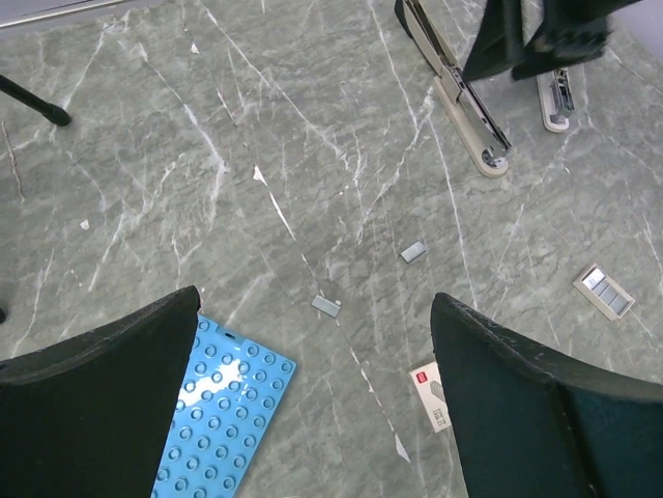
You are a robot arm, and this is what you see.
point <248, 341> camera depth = 13.8 inches
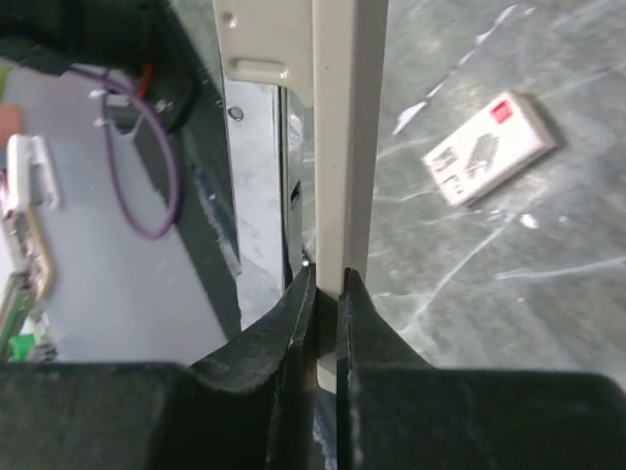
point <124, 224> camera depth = 19.9 inches
